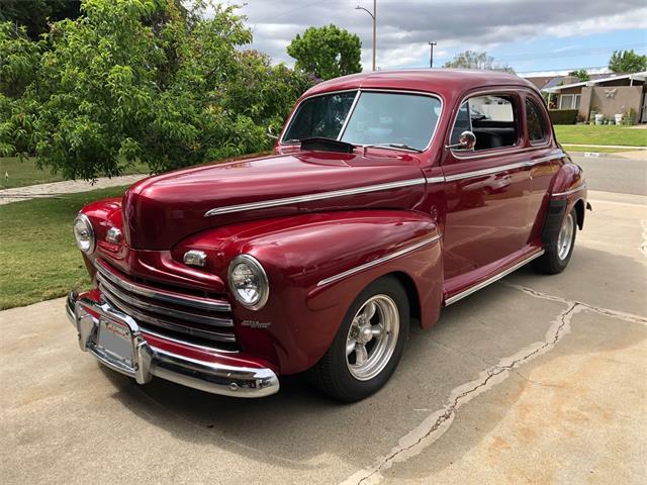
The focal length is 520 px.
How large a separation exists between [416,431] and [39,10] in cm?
1954

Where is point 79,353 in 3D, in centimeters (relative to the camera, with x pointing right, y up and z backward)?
(-160, -73, -341)

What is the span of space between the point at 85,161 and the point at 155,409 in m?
5.36

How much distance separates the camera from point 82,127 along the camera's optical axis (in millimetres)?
6258

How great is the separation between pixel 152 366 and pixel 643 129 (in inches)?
1183

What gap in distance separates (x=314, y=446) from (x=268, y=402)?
1.50ft

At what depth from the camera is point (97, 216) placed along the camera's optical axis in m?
3.21

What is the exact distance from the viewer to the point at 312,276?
235 cm

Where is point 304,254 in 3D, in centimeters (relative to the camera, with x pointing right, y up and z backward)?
(-8, -5, -236)

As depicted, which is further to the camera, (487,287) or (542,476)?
(487,287)

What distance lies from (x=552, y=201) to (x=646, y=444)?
2.70 m

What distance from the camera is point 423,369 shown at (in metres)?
3.22

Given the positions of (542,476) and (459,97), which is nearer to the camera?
(542,476)

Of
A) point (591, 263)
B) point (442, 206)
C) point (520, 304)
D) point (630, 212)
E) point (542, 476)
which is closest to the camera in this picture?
point (542, 476)

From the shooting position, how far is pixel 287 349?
7.77ft

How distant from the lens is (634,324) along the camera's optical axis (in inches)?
154

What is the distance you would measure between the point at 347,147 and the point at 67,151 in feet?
15.6

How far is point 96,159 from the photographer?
7.21 m

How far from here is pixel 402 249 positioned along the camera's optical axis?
9.27 ft

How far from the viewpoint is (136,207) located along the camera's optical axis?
2.62m

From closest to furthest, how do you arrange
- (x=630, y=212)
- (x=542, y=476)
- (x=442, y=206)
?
(x=542, y=476) < (x=442, y=206) < (x=630, y=212)

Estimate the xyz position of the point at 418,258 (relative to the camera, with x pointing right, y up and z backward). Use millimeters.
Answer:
(533, -88, -2932)

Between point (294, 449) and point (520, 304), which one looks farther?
point (520, 304)
